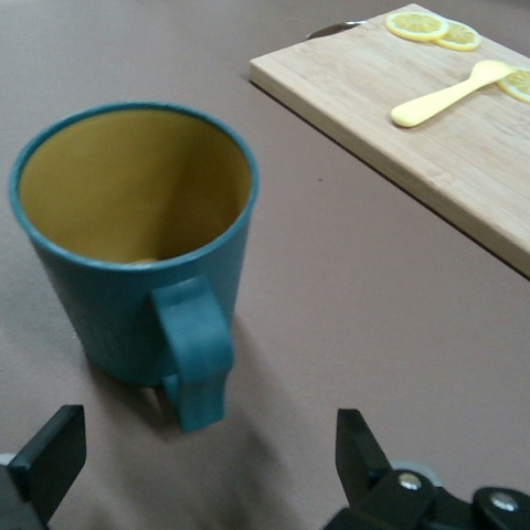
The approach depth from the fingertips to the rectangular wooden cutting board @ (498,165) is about 15 cm.
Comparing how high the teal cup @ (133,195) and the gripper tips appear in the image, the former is higher.
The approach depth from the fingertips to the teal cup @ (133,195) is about 5 cm.
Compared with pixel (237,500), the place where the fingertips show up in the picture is higher.
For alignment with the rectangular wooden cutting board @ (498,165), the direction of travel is right.
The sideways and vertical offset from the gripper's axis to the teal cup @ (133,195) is 4 cm to the left and 9 cm up.
